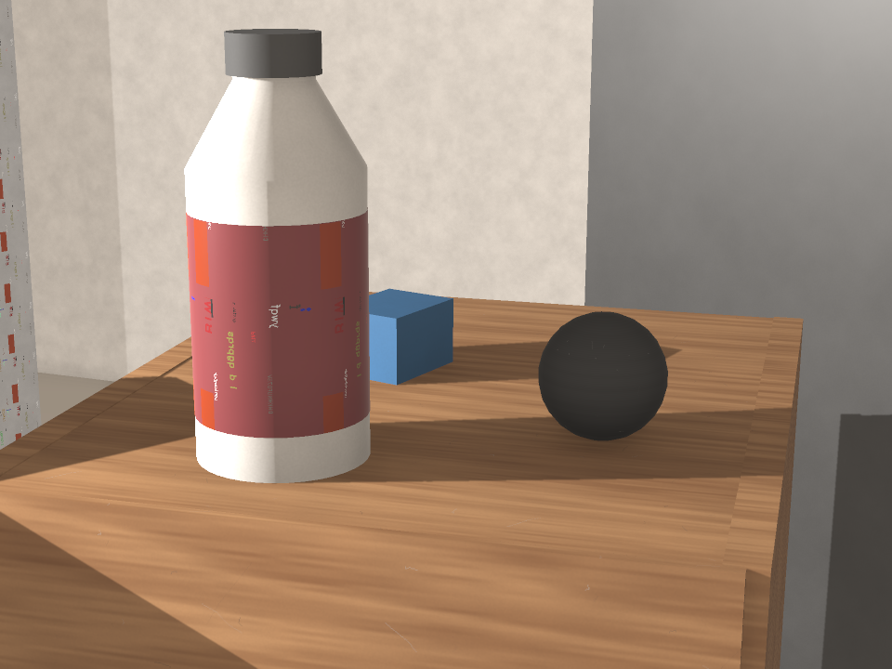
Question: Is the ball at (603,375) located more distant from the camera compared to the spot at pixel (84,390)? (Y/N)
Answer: N

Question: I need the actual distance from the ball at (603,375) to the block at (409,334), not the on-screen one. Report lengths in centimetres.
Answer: ~11.1 centimeters

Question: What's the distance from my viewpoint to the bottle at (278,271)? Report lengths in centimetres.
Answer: 44.5 centimeters from the camera.

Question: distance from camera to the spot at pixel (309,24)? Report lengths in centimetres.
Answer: Roughly 383.9 centimeters from the viewpoint.

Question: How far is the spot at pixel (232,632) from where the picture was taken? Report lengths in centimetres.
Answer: Depth: 44.4 centimeters.

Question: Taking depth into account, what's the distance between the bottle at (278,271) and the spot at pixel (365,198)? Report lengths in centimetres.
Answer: Straight line: 4.0 centimeters.

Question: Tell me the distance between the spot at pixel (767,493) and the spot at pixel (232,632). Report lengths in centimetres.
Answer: approx 16.9 centimeters

